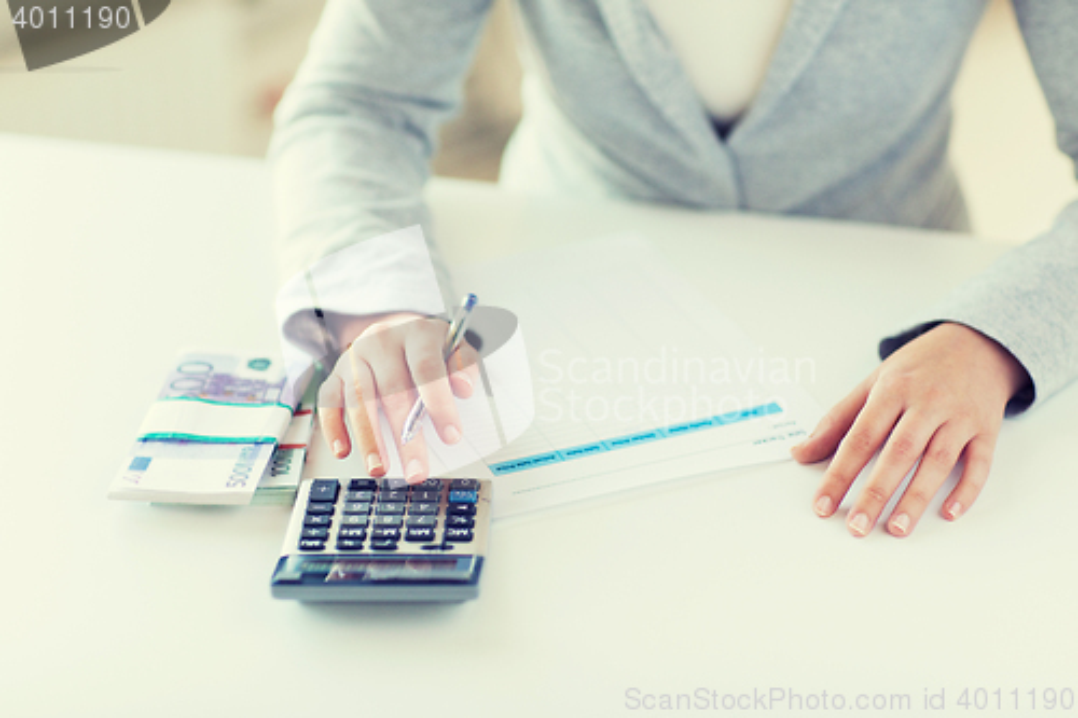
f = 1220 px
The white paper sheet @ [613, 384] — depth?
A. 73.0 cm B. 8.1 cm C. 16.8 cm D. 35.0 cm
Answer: A
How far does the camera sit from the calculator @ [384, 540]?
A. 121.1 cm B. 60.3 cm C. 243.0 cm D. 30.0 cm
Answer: B
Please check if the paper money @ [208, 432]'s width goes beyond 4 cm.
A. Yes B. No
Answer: A
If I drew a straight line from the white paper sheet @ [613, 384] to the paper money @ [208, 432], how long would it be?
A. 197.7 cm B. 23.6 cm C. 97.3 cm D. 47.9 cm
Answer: B
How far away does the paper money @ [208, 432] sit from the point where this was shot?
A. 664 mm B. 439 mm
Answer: A
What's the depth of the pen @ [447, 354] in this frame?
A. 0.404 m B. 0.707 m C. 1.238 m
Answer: B
